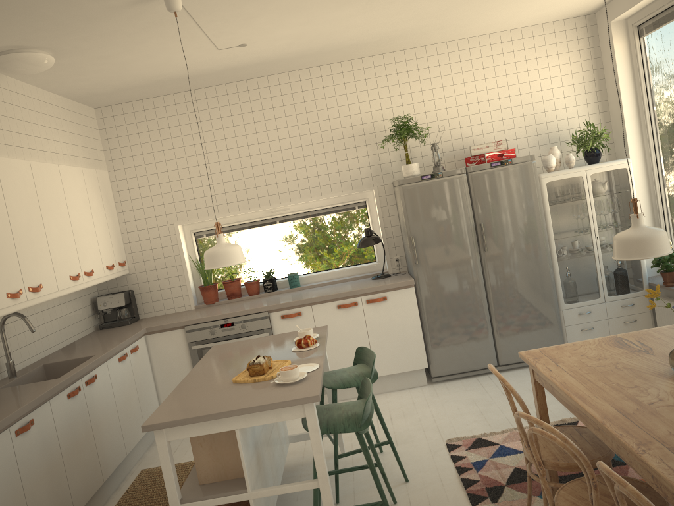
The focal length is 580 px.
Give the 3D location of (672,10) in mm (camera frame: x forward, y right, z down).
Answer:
(4376, 2514, -1781)

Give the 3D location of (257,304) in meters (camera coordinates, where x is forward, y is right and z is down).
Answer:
(5.00, -0.68, 0.48)

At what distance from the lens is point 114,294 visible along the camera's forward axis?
17.1 ft

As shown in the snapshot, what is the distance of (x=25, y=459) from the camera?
2993 mm

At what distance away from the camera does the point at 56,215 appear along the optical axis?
4.23 meters

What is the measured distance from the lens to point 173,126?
17.4 ft

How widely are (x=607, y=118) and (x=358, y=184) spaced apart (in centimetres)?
232

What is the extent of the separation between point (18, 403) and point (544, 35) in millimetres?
4938

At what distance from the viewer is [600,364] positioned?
2.57 metres

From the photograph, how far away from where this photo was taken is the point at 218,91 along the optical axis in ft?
17.3

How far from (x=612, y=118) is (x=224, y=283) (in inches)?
150

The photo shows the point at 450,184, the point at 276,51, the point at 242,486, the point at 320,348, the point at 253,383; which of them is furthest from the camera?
the point at 450,184

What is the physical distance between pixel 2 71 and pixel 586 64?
15.1ft

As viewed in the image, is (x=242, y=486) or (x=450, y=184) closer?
(x=242, y=486)

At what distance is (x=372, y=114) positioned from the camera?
5.28m

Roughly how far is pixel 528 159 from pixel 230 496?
11.5 feet

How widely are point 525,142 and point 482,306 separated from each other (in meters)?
1.58

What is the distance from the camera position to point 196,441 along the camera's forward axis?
2732mm

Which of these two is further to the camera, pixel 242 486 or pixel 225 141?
pixel 225 141

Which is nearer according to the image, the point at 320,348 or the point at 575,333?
the point at 320,348

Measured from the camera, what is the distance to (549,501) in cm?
219

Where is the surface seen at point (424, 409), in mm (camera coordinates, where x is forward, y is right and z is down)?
(4450, 670, 1225)

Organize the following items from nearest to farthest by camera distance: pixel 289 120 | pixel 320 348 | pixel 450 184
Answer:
1. pixel 320 348
2. pixel 450 184
3. pixel 289 120
